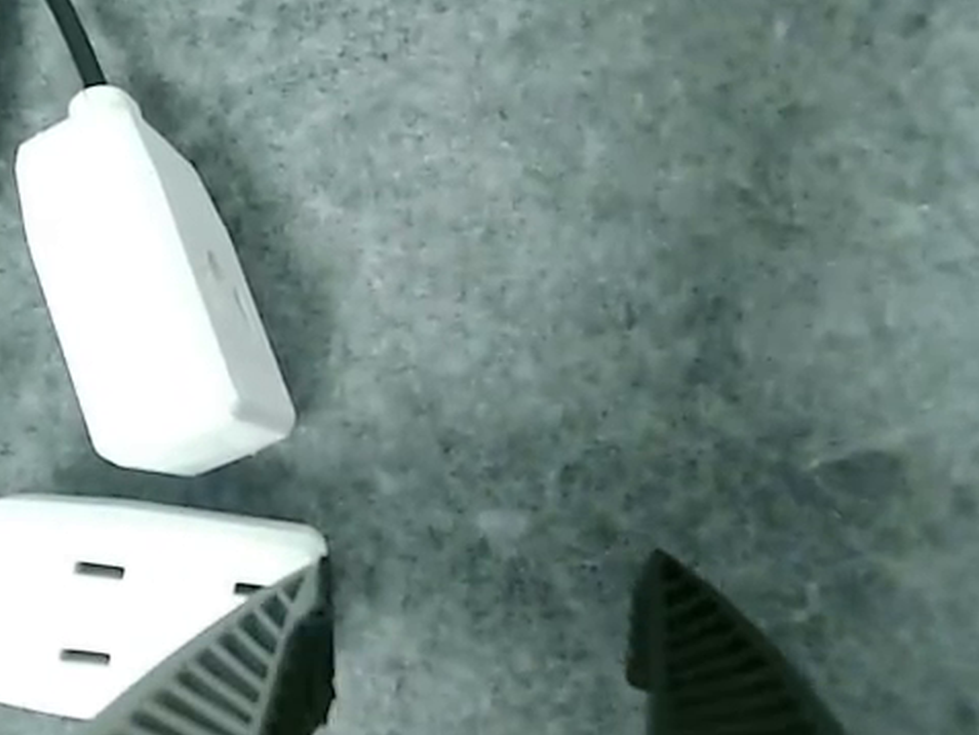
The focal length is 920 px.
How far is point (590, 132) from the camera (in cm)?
15.3
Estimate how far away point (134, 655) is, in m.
0.129
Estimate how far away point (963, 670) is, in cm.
14.8
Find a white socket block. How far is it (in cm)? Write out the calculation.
Position in the image: (181, 391)
Opposite edges: (74, 99), (209, 469)
Span in pixels = sqrt((209 - 74)^2 + (469 - 99)^2) = 394 px
Actual span ≈ 5.6 cm
Distance = focal length * actual span / span in pixels = 920 * 5.6 / 394 = 13.1 cm
